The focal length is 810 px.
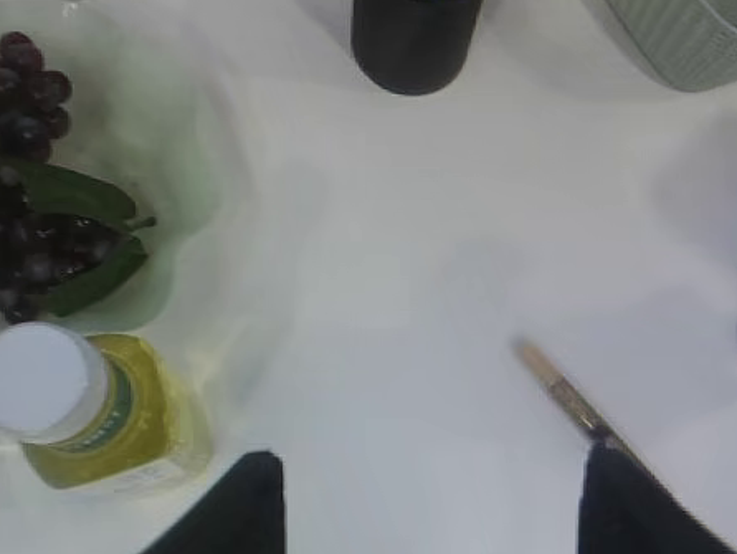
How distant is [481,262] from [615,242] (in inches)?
3.63

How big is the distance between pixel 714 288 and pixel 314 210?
267 millimetres

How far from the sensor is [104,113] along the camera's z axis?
51.4 centimetres

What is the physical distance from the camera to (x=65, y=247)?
0.44 metres

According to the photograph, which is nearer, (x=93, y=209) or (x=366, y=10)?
(x=93, y=209)

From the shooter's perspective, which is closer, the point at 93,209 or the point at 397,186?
the point at 93,209

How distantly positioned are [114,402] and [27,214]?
0.612 feet

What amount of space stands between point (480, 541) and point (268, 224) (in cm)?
23.3

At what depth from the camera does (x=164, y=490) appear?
45.3 cm

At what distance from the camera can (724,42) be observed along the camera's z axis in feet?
1.60

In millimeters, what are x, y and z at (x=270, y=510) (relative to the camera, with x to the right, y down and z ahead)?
(-13, 30, 107)

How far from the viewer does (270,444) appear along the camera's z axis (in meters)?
0.48

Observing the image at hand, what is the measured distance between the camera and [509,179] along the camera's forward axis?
0.54 metres

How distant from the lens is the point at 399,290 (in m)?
0.51

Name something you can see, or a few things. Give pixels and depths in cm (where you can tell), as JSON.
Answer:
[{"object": "pale green plate", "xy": [205, 141], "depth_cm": 48.8}, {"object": "green basket", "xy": [716, 9]}, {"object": "gold glue pen", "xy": [570, 404], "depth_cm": 48.7}, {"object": "black mesh pen holder", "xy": [415, 23]}]

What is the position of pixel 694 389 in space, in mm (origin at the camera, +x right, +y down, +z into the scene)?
(206, 71, 504)

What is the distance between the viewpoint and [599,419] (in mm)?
486
